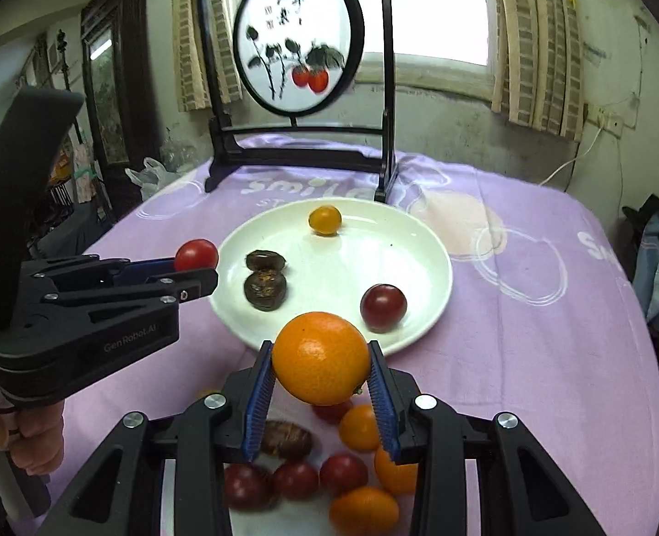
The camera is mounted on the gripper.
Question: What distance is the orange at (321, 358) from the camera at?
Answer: 0.097 m

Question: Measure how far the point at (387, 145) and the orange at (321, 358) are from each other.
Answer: 0.397 m

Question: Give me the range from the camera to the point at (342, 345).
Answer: 0.101 m

